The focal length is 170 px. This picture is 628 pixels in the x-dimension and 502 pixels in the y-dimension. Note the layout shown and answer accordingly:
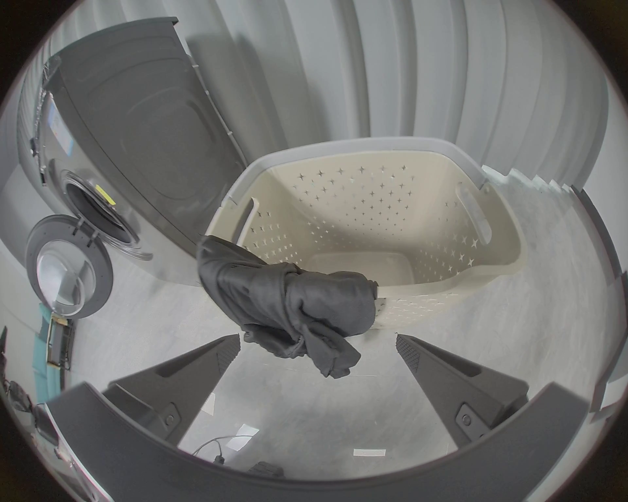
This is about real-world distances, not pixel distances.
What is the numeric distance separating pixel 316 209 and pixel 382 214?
0.160m

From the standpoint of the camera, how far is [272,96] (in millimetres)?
456

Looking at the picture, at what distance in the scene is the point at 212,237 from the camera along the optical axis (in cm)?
21.0

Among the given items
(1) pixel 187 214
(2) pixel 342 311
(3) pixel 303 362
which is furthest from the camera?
(3) pixel 303 362

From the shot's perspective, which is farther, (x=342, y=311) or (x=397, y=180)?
(x=397, y=180)

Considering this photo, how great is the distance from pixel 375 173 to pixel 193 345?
78.0 centimetres

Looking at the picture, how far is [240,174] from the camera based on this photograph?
539mm

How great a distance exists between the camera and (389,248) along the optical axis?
485mm

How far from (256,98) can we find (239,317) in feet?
2.385

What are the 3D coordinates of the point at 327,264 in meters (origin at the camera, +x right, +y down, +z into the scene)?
(0.041, 0.047, 0.546)

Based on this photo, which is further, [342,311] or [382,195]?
[382,195]

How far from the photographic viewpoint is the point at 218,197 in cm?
44.3

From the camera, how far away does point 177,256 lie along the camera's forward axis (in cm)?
37.5

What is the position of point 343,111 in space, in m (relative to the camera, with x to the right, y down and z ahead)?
(0.105, -0.507, 0.508)

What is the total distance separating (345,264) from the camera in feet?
1.744

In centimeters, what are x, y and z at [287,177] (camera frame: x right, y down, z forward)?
(-5.8, -15.3, 33.9)

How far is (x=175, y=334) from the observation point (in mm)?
529

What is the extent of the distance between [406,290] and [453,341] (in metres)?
0.379

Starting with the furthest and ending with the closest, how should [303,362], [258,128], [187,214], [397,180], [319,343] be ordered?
1. [258,128]
2. [303,362]
3. [187,214]
4. [397,180]
5. [319,343]

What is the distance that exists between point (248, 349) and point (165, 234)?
1.282 feet

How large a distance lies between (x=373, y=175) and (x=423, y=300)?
0.244m

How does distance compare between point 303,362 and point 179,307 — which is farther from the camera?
point 179,307

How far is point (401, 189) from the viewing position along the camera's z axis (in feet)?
1.043
